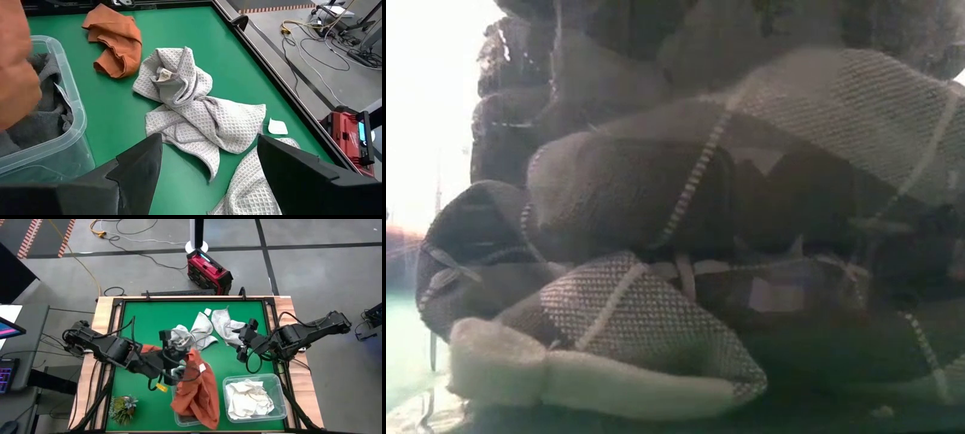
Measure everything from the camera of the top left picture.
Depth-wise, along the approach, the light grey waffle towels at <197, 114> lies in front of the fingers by 25.5cm.
